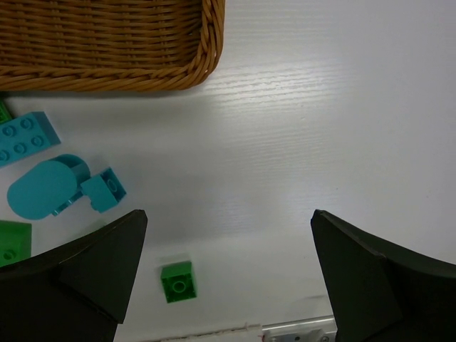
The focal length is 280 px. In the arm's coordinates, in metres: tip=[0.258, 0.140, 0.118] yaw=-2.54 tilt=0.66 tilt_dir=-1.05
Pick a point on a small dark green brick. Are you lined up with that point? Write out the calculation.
Small dark green brick: pixel (178, 279)
Going straight down, the gripper lands at: (220, 169)
Error right in the image ~ -0.045 m
Error up in the image ~ -0.111 m
Image right, in the arm's axes = (cos(yaw), sin(yaw)) = (cos(-2.54), sin(-2.54)) = (-0.824, -0.566)
Image up, in the arm's axes = (-sin(yaw), cos(yaw)) = (0.566, -0.824)
Move = error right * image right + error up * image up = -0.045 * (-0.824, -0.566) + (-0.111) * (0.566, -0.824) = (-0.026, 0.117) m
New position = tip + move = (0.258, 0.140) + (-0.026, 0.117) = (0.232, 0.257) m
Distance to move = sqrt((-0.026)**2 + 0.117**2) = 0.120 m
Lined up (within 0.02 m)? 0.120 >= 0.02, so no
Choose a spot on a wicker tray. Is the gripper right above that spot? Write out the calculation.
Wicker tray: pixel (78, 45)
Going straight down, the gripper lands at: (220, 169)
Error right in the image ~ -0.120 m
Error up in the image ~ 0.111 m
Image right, in the arm's axes = (cos(yaw), sin(yaw)) = (cos(-2.54), sin(-2.54)) = (-0.824, -0.566)
Image up, in the arm's axes = (-sin(yaw), cos(yaw)) = (0.566, -0.824)
Move = error right * image right + error up * image up = -0.120 * (-0.824, -0.566) + 0.111 * (0.566, -0.824) = (0.162, -0.024) m
New position = tip + move = (0.258, 0.140) + (0.162, -0.024) = (0.420, 0.116) m
Distance to move = sqrt(0.162**2 + (-0.024)**2) = 0.164 m
Lined up (within 0.02 m)? 0.164 >= 0.02, so no
